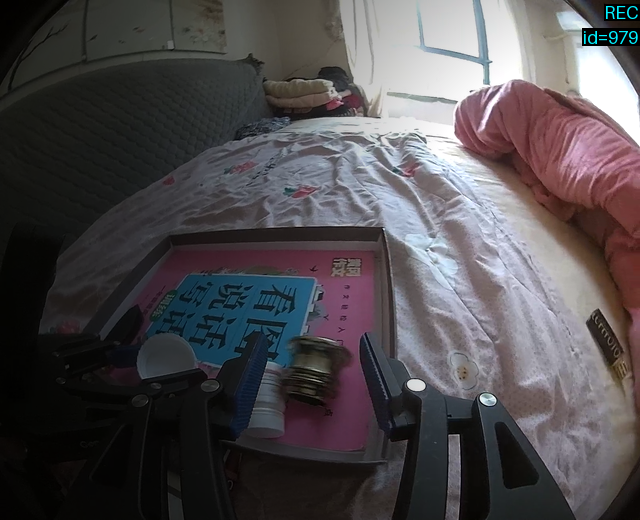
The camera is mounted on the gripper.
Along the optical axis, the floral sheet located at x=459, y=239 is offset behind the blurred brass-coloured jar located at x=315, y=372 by 132mm.
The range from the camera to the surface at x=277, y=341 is 193mm.
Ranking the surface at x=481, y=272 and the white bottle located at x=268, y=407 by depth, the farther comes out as the surface at x=481, y=272.
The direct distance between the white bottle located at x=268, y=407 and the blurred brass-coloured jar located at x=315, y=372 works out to 36mm.
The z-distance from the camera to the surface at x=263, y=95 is 1389mm.
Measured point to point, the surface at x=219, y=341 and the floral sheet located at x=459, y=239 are 293mm apart.
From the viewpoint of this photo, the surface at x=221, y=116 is 1044mm away.
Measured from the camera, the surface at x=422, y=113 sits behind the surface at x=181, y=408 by 2015mm.
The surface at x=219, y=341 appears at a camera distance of 197mm.
